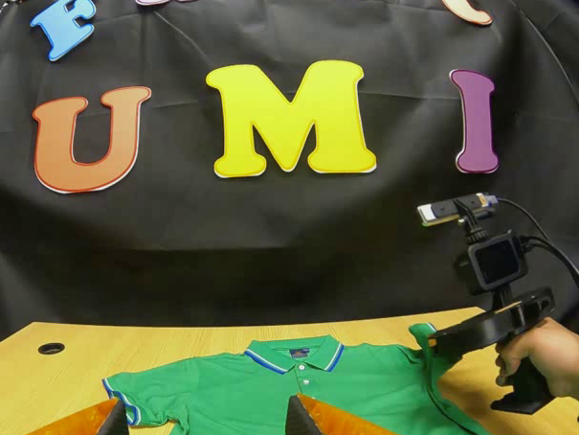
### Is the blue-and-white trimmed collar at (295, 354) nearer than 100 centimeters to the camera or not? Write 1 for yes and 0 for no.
1

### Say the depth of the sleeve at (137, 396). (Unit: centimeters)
28.5 centimeters

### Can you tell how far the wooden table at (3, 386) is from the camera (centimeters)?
22.8 centimeters

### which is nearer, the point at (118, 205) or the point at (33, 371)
The point at (33, 371)

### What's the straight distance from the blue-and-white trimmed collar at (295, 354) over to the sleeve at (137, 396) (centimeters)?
24.1 centimeters

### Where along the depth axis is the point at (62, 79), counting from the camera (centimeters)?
55.1 centimeters

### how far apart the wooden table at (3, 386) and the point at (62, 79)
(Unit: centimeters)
78.7 centimeters

